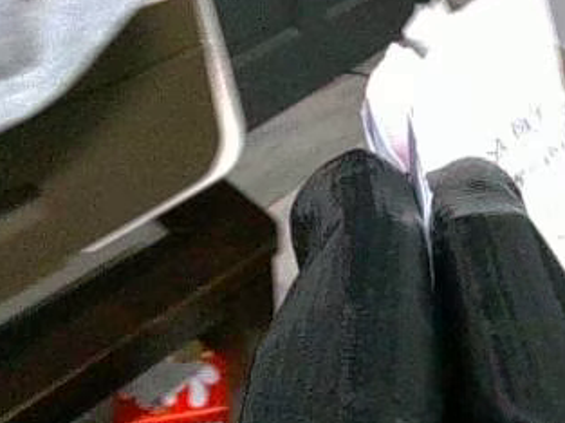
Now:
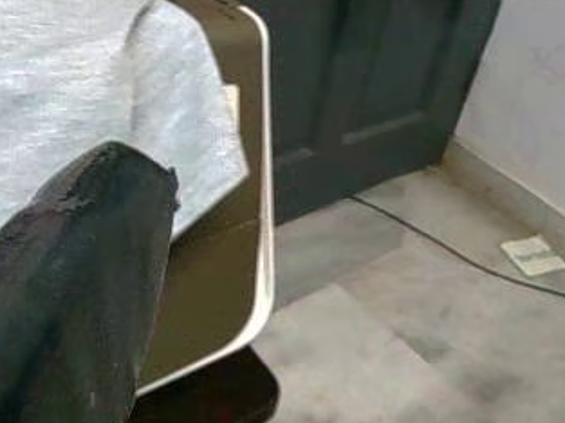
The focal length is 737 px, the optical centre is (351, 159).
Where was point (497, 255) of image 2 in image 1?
hidden
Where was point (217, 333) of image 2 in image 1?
[193, 166]
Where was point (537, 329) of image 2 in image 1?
hidden
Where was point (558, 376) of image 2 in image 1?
out of view
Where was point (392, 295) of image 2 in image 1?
hidden
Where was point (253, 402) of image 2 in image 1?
[258, 241]
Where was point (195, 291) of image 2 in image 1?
[157, 123]
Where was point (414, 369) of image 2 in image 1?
hidden
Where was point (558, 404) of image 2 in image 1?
out of view
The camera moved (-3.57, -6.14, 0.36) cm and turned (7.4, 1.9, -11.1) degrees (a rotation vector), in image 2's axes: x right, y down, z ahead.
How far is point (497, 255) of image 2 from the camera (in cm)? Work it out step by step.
Match in image 1: hidden, so can't triangulate
Depth by eye ≈ 139.4 cm
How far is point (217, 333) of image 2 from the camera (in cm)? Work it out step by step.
Match in image 1: (193, 166)
Lens distortion: small
With the camera's turn undone = (193, 166) rotated by (-7.4, -1.9, 11.1) degrees = (159, 228)
Parallax in y = 228 - 333 = -105 px
Pixels from centre = 228 - 159 = 69 px
Depth = (focal length × move down - pixels from centre × move ahead) / parallax = (737 × (-6.14) - 69 × 0.36) / (-105) = (-4525.18 - 24.84) / (-105) = -4550.02 / (-105) = 43.3 cm
